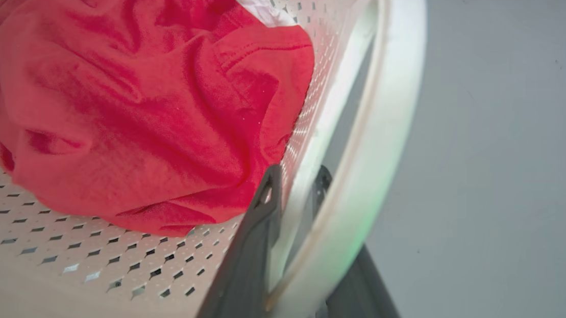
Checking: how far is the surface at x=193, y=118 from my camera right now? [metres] Close to 0.18 m.
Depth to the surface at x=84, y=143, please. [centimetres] That's 17 cm.
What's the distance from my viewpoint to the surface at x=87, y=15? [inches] 7 in, roughly.
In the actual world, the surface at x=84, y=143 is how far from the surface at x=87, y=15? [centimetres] 10 cm or so.
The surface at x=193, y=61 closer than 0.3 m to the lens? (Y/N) Y
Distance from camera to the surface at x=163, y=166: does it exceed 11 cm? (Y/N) Y
